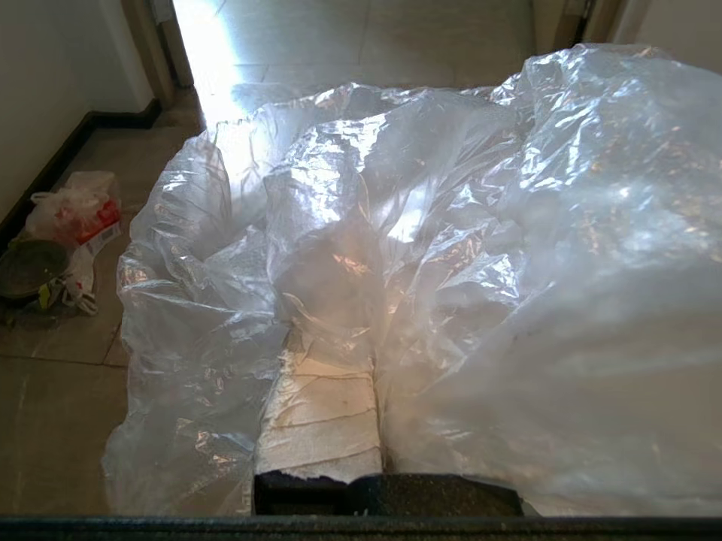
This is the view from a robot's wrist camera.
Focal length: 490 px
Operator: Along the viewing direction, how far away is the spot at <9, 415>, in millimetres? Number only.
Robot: 791
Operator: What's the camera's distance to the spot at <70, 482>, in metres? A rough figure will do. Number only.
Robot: 0.72
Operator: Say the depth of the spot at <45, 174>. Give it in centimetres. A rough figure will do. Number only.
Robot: 117
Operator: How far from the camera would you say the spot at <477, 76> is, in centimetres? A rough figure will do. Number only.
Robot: 152
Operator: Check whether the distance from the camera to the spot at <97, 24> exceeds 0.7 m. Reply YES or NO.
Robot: YES
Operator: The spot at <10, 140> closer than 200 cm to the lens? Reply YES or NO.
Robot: YES
